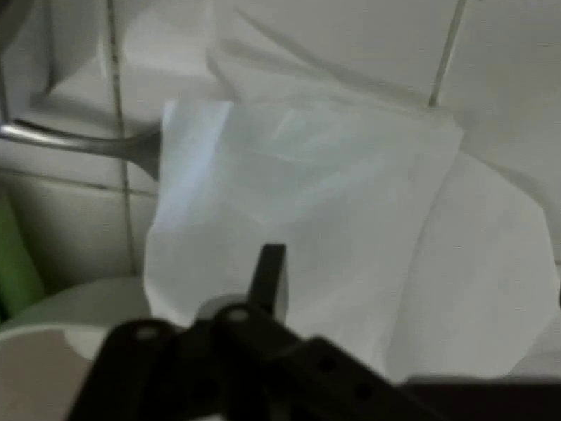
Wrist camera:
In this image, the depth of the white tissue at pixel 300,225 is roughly 7 inches.
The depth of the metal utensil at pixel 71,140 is 8 inches.
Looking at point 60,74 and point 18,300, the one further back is point 18,300.
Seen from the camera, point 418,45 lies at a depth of 6 inches.
